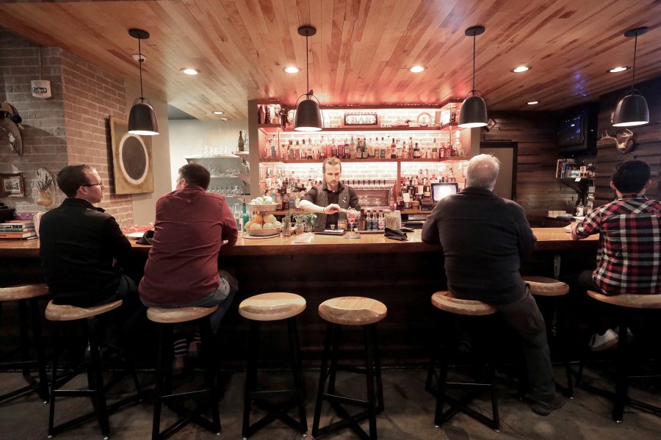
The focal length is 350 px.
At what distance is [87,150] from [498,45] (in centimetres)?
477

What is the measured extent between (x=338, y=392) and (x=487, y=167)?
1.92 metres

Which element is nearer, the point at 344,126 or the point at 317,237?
the point at 317,237

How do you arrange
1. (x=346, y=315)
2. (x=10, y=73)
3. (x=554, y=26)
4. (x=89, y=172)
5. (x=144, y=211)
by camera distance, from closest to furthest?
(x=346, y=315) < (x=89, y=172) < (x=554, y=26) < (x=10, y=73) < (x=144, y=211)

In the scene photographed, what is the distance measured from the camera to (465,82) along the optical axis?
4.91 meters

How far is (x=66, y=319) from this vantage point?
2.15 metres

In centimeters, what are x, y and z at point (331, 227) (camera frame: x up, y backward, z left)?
(-7, -324, -1)

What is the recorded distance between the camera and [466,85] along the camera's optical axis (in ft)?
16.6

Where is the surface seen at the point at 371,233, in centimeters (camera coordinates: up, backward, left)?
(-11, -301, -36)

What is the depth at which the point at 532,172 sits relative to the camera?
7113mm

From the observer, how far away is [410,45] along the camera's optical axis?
360cm

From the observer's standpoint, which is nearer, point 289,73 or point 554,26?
point 554,26

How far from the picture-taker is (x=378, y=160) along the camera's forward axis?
18.7 ft

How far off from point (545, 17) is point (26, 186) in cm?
549

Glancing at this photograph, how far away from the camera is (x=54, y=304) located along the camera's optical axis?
7.39ft

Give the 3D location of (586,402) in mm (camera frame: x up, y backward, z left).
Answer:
(-1293, -2453, -1810)

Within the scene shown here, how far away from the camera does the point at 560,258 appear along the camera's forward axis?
292 cm

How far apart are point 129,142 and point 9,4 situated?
234 centimetres

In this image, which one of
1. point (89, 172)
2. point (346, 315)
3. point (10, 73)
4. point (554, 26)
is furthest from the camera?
point (10, 73)

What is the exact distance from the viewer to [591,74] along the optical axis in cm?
463

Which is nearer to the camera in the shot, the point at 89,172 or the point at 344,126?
the point at 89,172

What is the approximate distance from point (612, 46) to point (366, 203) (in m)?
3.54

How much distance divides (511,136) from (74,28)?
23.3 ft
